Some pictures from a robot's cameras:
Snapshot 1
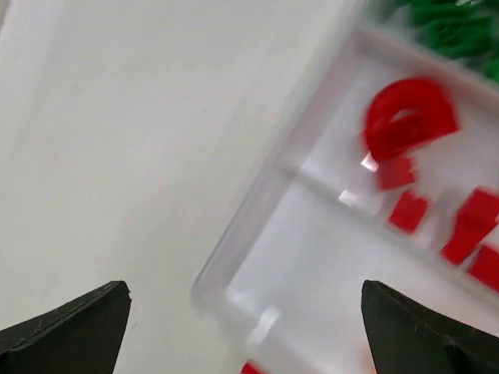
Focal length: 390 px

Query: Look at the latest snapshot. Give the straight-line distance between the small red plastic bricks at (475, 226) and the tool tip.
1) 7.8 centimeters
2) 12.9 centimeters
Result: 2
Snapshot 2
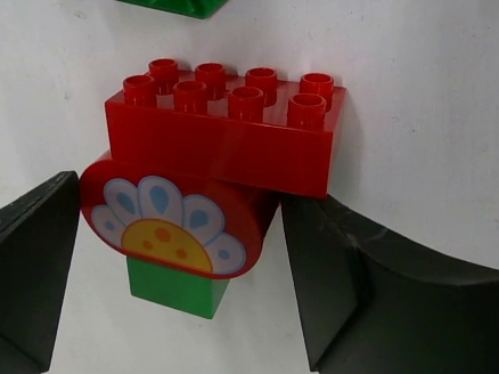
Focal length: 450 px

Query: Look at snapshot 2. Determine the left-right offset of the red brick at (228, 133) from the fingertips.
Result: 1.3 centimeters right
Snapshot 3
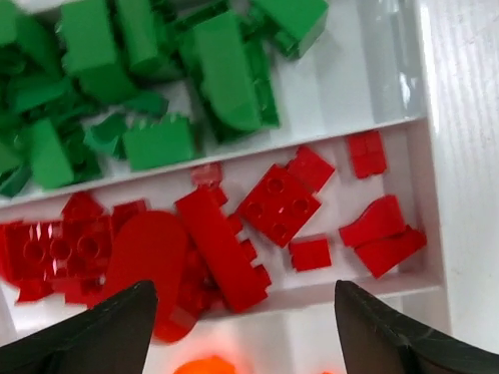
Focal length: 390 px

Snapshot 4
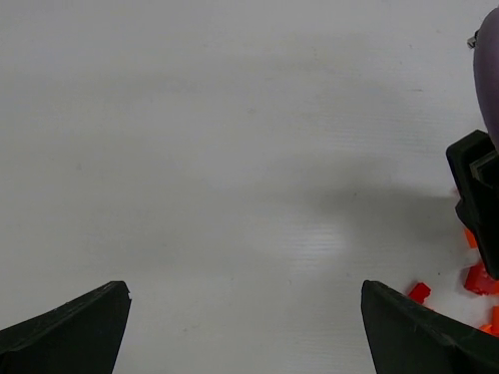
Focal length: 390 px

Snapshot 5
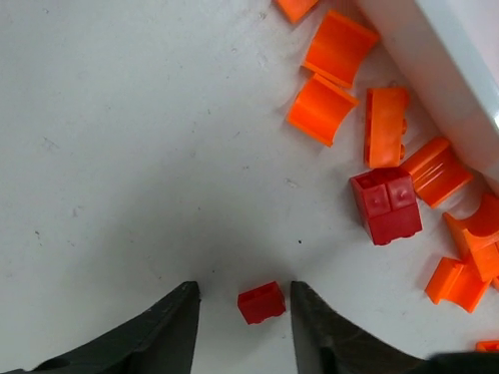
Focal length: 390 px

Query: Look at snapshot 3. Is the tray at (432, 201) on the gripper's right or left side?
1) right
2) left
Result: 1
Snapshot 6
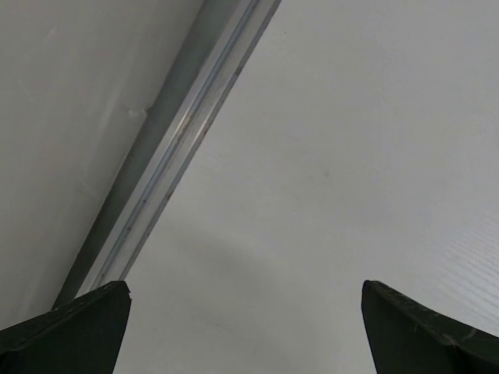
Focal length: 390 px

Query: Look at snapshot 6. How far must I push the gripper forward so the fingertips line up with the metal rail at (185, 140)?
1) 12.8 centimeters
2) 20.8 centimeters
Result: 2
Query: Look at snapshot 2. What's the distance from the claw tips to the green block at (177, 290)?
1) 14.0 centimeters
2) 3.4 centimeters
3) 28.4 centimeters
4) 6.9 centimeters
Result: 2
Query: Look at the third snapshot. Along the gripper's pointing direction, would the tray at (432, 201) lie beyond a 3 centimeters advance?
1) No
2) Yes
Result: 2
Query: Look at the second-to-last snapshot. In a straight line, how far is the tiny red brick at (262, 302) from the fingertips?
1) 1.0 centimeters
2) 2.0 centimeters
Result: 1
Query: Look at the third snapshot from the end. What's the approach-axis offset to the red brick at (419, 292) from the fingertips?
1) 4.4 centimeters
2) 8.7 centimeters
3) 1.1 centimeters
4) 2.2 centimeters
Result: 2
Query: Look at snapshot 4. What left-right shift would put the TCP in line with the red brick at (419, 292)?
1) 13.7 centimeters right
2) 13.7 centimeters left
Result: 1
